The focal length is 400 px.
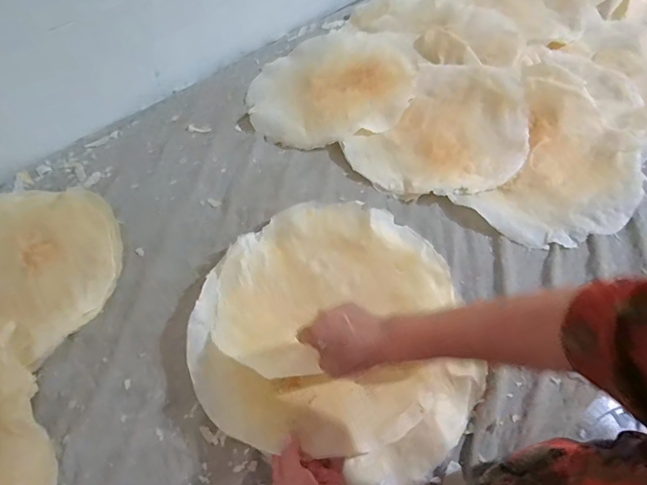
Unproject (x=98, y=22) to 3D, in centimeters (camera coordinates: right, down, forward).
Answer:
(-44.6, -43.8, 79.5)

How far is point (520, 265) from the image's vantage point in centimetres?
65.7

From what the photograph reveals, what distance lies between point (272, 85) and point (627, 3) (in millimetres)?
868

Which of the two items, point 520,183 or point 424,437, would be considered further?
point 520,183

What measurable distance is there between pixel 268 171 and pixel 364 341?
0.472 m

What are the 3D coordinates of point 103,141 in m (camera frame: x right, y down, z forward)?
(-0.477, -0.219, 0.869)

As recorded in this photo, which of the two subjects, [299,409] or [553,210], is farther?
[553,210]

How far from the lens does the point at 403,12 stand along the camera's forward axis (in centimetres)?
101.4

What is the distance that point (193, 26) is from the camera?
0.916 meters

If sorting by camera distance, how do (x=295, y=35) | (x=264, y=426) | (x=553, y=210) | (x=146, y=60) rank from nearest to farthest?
(x=264, y=426) → (x=553, y=210) → (x=146, y=60) → (x=295, y=35)

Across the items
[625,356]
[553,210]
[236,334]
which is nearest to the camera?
[625,356]

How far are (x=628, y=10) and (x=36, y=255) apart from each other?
1367 mm

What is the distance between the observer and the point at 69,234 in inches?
28.45

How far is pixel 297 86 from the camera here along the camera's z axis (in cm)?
91.9

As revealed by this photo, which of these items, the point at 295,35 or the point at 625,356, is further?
the point at 295,35

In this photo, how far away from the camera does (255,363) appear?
0.520 meters

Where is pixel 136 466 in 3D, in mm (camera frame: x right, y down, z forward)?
(-242, 290, 518)

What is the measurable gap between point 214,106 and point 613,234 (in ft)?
2.744

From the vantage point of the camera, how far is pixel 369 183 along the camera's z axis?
76.2 cm

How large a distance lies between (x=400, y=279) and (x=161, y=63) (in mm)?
727

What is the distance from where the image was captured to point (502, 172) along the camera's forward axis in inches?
29.27

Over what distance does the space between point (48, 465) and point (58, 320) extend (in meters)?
0.207

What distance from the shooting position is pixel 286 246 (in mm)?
670
